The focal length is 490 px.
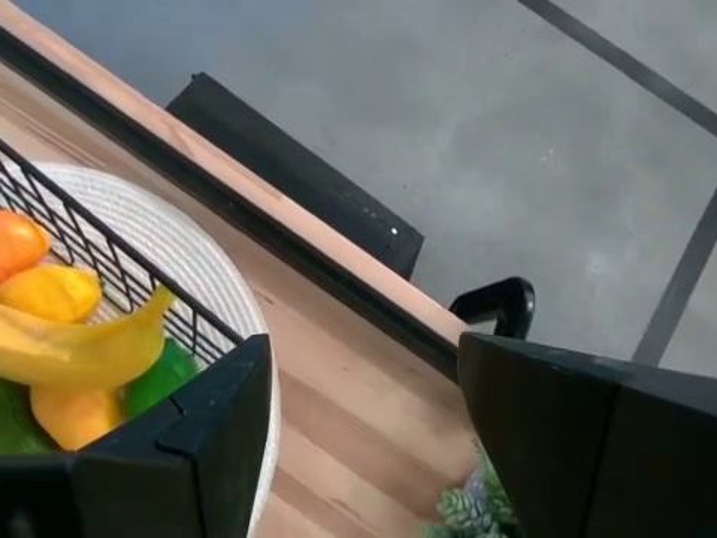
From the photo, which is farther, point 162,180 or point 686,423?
point 162,180

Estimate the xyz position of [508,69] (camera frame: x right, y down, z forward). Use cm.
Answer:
(47.8, -64.0, 159.1)

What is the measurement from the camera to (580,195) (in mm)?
1533

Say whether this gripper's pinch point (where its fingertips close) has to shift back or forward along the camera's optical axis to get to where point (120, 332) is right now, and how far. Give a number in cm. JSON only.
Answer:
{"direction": "forward", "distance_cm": 15.1}

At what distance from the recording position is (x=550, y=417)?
0.075 metres

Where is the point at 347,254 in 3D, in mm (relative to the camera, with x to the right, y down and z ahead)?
(-10, -11, 388)

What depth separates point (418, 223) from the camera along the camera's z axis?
55.51 inches

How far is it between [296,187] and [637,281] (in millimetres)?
1183

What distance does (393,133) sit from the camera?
57.49 inches

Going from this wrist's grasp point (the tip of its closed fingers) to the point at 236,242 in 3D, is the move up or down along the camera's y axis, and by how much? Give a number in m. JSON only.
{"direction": "up", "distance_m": 0.040}

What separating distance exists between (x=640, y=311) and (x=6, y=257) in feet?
5.220

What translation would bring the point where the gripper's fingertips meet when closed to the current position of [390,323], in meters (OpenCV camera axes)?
(0.022, 0.023, 0.271)

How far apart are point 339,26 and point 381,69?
0.634 feet

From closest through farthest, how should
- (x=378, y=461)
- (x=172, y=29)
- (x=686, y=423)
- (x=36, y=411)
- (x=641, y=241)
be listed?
(x=686, y=423) → (x=36, y=411) → (x=378, y=461) → (x=172, y=29) → (x=641, y=241)

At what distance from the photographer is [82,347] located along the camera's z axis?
0.867ft

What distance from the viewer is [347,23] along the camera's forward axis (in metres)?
1.521

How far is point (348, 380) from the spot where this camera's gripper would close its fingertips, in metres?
0.271

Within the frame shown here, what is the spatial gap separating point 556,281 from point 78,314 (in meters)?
1.373

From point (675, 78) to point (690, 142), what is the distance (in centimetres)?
23.8

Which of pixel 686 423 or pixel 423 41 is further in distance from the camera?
pixel 423 41

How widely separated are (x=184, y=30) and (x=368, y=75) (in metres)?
0.567

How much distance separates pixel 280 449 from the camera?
1.150 ft

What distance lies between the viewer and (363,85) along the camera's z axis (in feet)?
4.855

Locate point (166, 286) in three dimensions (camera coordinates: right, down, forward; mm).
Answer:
(-97, 9, 237)

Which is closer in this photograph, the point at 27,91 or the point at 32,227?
the point at 32,227

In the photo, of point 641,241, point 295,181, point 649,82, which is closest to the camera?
point 295,181

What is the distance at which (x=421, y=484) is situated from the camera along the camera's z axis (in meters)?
0.365
